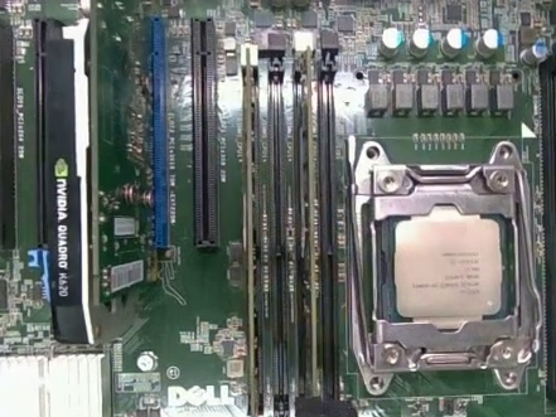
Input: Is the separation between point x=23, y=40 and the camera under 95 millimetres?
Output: nope
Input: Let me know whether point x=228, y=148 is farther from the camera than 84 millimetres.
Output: yep
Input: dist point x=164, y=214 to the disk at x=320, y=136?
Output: I can't find the disk in this picture.
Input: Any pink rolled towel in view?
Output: nope
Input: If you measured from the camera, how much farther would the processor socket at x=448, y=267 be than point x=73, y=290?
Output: ~64 millimetres
